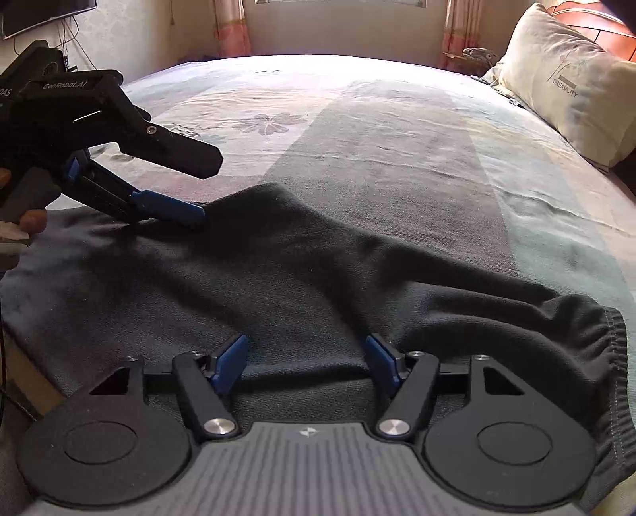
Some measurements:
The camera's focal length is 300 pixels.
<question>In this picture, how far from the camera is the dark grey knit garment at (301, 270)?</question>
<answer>18.9cm.</answer>
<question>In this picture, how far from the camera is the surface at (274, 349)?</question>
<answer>15.4cm.</answer>
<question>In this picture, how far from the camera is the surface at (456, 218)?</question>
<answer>23.7cm.</answer>
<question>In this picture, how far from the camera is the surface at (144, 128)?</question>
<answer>10.6cm.</answer>
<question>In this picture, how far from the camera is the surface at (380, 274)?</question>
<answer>18.3cm.</answer>
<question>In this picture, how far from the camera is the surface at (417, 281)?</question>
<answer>17.9cm.</answer>
